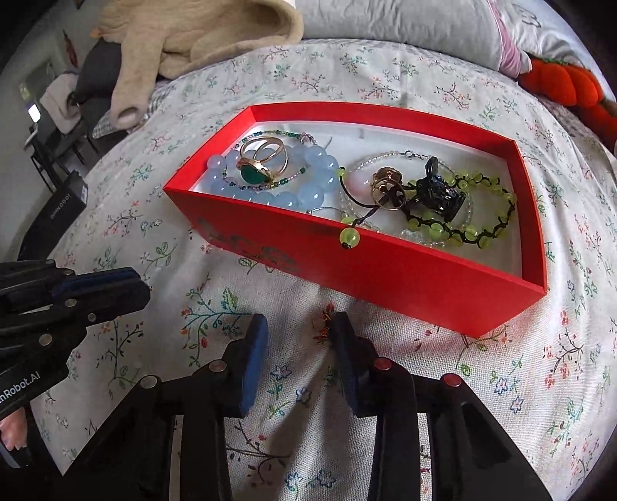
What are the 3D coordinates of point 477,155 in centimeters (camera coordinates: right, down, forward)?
(9.5, -5.7, 9.3)

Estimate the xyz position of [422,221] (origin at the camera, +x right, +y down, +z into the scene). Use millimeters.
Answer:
(48, -16, 85)

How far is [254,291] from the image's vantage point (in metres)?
0.131

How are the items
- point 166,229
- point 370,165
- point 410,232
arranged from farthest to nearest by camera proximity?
point 166,229 → point 370,165 → point 410,232

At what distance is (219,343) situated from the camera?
0.385 feet

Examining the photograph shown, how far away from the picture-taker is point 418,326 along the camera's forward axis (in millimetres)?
98

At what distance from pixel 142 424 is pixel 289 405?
0.229 feet

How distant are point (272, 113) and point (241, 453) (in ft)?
0.686

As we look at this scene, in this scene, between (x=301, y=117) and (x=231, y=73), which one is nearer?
(x=301, y=117)

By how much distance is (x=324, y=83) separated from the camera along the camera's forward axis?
0.290 m

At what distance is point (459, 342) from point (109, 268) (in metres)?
0.254

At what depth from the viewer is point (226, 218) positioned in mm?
109

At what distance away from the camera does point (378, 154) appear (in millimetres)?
117

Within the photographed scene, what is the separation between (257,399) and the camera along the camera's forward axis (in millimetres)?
100

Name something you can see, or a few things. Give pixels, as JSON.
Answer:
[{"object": "orange plush toy", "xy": [567, 89]}, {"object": "beige blanket", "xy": [192, 34]}]

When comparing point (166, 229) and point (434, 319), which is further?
point (166, 229)

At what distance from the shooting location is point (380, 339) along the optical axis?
0.322 ft

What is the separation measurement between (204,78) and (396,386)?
0.613 m
